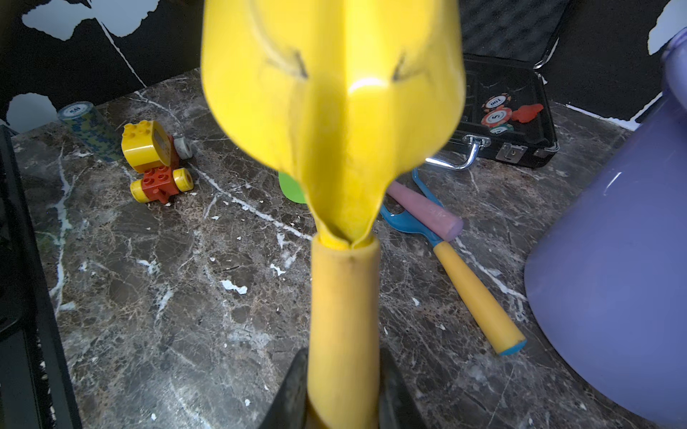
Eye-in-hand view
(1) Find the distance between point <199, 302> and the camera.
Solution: roughly 236 mm
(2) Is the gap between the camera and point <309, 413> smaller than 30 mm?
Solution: no
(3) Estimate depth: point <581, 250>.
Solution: roughly 179 mm
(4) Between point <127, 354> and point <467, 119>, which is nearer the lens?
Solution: point <127, 354>
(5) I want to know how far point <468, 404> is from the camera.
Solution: roughly 189 mm
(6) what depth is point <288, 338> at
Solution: roughly 216 mm
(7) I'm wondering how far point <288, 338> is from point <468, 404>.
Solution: roughly 154 mm
